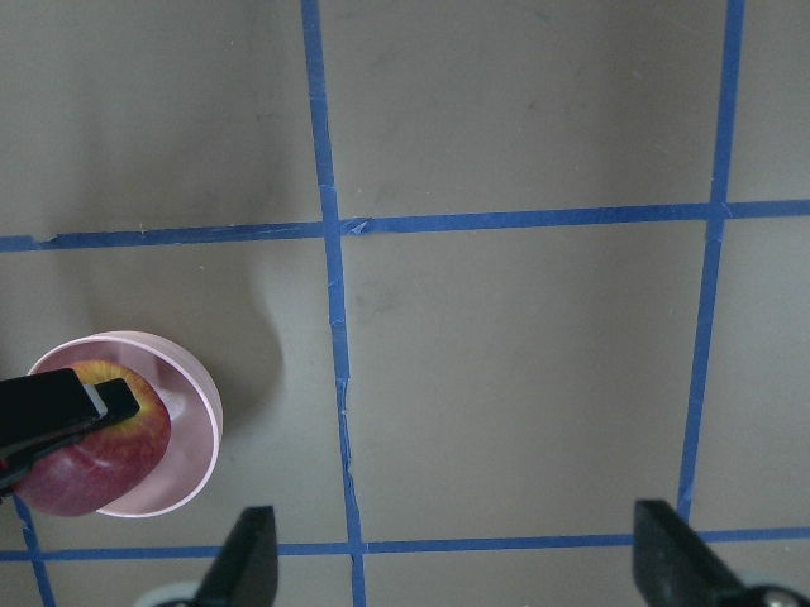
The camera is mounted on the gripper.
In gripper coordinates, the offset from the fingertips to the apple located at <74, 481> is 18.3 cm left, 4.5 cm down and 13.5 cm forward.
